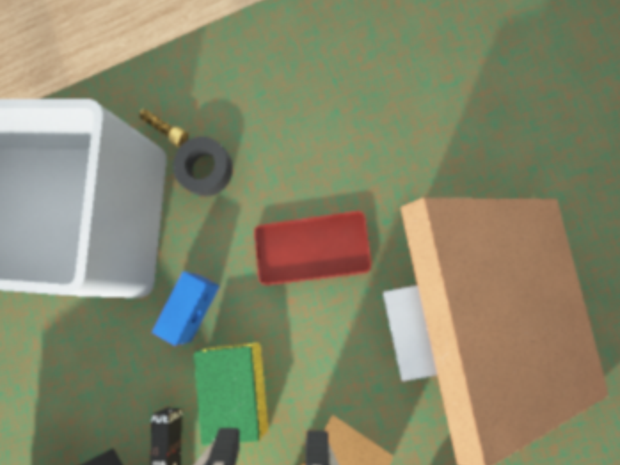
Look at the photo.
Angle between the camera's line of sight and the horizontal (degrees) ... 77
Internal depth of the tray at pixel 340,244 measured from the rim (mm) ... 8
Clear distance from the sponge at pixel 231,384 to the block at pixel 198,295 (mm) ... 19
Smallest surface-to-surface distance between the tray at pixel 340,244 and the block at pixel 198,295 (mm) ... 43
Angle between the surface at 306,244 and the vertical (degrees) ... 90
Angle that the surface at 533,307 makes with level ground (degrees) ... 44
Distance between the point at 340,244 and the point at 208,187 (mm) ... 143
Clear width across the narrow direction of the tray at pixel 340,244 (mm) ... 57
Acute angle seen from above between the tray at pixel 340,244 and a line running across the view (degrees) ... 6
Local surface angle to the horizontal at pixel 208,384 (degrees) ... 0
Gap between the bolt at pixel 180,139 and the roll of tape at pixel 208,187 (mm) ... 8
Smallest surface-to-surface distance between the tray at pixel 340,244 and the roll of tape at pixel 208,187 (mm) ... 57
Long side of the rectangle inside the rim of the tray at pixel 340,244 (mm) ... 108
